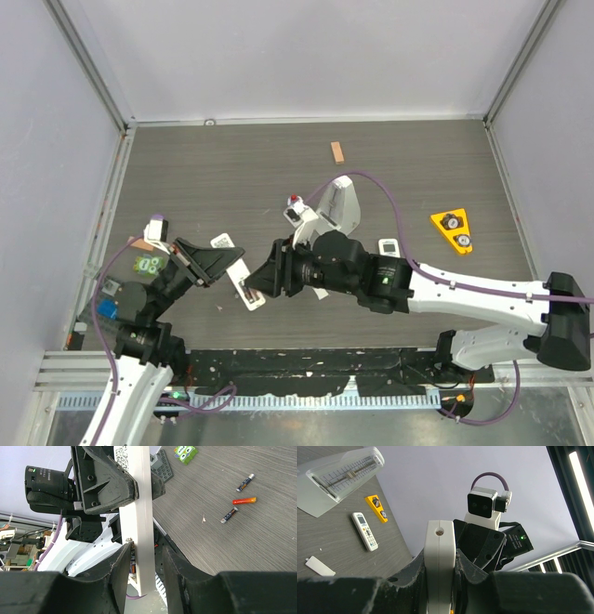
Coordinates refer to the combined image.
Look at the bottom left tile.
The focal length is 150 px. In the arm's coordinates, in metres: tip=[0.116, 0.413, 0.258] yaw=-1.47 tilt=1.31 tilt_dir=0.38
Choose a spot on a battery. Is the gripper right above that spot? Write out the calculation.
Battery: at (132, 563)
Spot straight below the gripper: (230, 564)
Offset right in the image: about -0.008 m
Offset up in the image: about -0.016 m
Image right, in the arm's axes = (cos(yaw), sin(yaw)) = (cos(-1.47), sin(-1.47)) = (0.101, -0.995)
Image up, in the arm's axes = (-sin(yaw), cos(yaw)) = (0.995, 0.101)
Move = offset right * image right + offset up * image up = -0.008 * (0.101, -0.995) + (-0.016) * (0.995, 0.101) = (-0.017, 0.006) m
Goal = tip + move = (0.116, 0.413) + (-0.017, 0.006) = (0.099, 0.419) m
Length of the move = sqrt((-0.017)^2 + 0.006^2) = 0.018 m
Lined up (within 0.02 m)? 0.018 < 0.02, so yes
